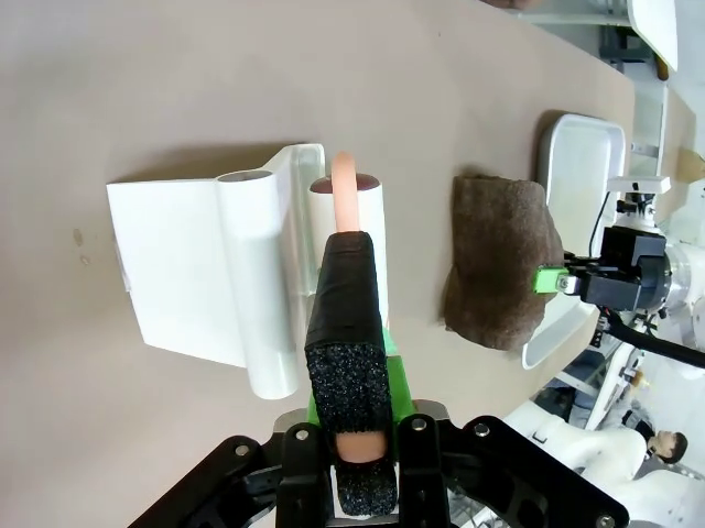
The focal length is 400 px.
Operator: What's the camera depth reading for the point at (93, 88), in centimeters? No need to be exact.
Robot: About 16 cm from the camera.
Operator: Quick check: how far is the point at (433, 365) from the point at (607, 207), in centimeters? No need to be exact.
Robot: My estimate is 48 cm.
Operator: How far away does the point at (574, 73) sit from the point where this was shot, in centimeters? No need to be exact.
Robot: Roughly 44 cm.
Operator: Depth to the point at (607, 207), please. I need it in centimeters. No need to be exact.
Robot: The point at (607, 207) sits about 63 cm away.
Operator: how far the point at (574, 73) from the point at (93, 88)
I need it in centimeters. No need to be exact.
Robot: I get 55 cm.
Operator: I want to know how far the point at (87, 261) is from the point at (98, 392). I need it in centimeters. No need to be exact.
Robot: I get 9 cm.
Operator: When you look at this photo, can you tell me which of the two, the point at (87, 261) or the point at (433, 365), is positioned farther away from the camera that took it?
Robot: The farther one is the point at (433, 365).
